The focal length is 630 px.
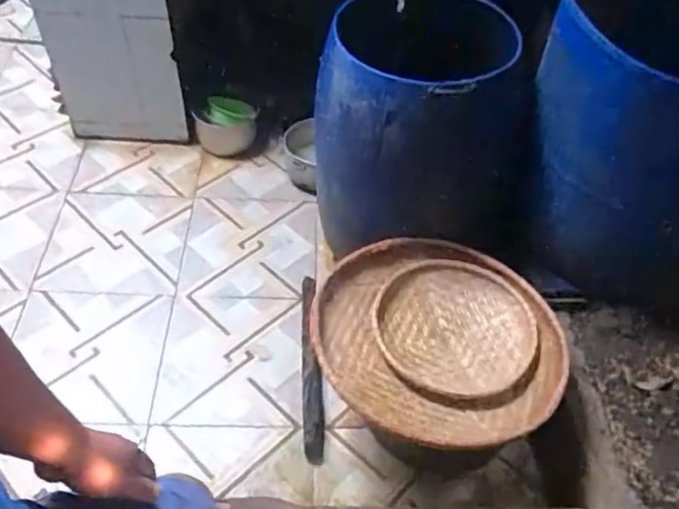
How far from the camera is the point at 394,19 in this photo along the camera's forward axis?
1.593 metres

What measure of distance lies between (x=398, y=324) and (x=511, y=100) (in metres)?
0.570

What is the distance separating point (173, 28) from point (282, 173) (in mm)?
567

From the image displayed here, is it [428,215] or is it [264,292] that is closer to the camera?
[428,215]

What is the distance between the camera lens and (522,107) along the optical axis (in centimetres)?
124.5

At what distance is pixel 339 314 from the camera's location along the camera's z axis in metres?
1.492

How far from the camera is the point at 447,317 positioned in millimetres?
1515

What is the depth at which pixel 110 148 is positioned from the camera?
215.5 cm

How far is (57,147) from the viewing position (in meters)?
2.150

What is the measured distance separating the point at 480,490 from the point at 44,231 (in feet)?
4.844

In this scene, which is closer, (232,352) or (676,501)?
(676,501)

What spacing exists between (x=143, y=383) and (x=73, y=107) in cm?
105.9

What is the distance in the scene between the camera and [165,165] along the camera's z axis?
2124 mm

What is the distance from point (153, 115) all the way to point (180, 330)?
774 mm

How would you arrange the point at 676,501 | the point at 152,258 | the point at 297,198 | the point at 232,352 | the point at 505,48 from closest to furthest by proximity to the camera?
the point at 676,501
the point at 505,48
the point at 232,352
the point at 152,258
the point at 297,198

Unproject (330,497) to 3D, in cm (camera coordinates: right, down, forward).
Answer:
(-2.0, 57.4, 148.0)

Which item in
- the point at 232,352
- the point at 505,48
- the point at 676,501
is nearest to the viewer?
the point at 676,501

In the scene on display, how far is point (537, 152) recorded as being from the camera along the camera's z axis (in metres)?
1.350

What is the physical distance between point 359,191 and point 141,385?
0.756 m

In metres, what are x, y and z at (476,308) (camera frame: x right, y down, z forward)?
(0.331, 0.131, 1.516)

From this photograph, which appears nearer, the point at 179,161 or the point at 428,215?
the point at 428,215

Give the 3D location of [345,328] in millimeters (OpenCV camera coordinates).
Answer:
(14, 174, 1477)

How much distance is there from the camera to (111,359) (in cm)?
166.9
